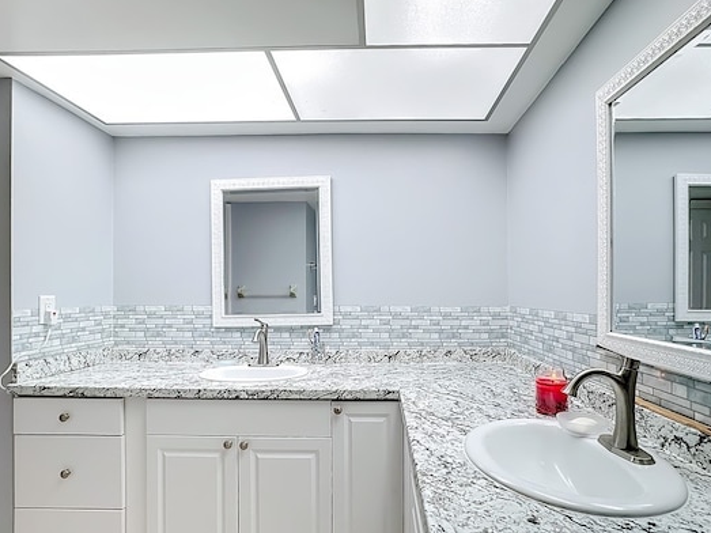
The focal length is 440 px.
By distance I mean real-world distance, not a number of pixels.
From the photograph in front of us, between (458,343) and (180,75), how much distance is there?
6.24ft

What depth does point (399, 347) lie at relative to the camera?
8.06ft

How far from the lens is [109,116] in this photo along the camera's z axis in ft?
7.50

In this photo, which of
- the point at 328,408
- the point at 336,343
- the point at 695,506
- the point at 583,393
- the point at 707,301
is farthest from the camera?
the point at 336,343

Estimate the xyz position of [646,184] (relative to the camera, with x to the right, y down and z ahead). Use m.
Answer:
(0.81, -0.23, 1.22)

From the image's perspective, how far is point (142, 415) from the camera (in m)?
1.88

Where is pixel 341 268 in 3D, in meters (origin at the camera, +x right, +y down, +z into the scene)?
(-0.08, 0.01, 2.50)

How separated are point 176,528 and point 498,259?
6.72 feet

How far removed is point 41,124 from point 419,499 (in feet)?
7.57

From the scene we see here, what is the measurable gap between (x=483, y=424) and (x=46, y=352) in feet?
6.55

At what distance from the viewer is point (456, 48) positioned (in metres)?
1.63

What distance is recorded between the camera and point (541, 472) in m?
1.18

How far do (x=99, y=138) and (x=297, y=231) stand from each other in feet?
3.95

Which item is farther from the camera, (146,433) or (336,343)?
(336,343)

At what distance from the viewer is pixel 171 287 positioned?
8.35 feet

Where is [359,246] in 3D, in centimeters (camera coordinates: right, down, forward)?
(2, -11, 250)

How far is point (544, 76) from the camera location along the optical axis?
6.12 feet

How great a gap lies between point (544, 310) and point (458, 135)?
112 cm

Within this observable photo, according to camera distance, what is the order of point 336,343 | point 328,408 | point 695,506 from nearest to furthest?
1. point 695,506
2. point 328,408
3. point 336,343

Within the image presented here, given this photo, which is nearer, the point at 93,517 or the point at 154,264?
the point at 93,517

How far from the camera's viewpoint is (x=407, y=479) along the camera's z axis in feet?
5.47

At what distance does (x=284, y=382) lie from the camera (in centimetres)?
196

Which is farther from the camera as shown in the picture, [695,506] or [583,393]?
[583,393]
